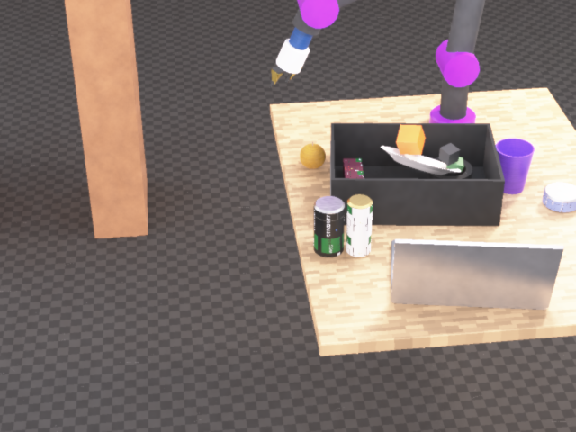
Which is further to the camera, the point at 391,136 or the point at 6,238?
the point at 6,238

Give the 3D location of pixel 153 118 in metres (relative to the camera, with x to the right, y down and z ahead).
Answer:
(-0.549, -0.398, 4.539)

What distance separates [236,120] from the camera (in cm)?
452.0

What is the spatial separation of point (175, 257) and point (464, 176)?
4.617ft

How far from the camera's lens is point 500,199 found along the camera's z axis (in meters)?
2.465

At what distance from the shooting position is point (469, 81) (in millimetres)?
2772

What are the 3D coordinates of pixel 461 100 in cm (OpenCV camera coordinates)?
(43.9, -29.3, 281.7)

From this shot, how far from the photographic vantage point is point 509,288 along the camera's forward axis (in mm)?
2206

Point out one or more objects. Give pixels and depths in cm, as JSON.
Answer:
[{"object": "can", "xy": [560, 197], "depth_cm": 253.8}]

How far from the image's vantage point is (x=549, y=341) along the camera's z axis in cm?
335.4

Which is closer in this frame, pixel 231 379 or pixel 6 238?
pixel 231 379

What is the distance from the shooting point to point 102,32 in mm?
3408

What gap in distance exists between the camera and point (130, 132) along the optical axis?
3609 mm

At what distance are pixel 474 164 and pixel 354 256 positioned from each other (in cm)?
48.5

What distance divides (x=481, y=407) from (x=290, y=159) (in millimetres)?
937

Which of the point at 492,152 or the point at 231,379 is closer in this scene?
the point at 492,152

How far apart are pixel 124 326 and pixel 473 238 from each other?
136.2cm

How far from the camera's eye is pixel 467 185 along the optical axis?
244.7 cm
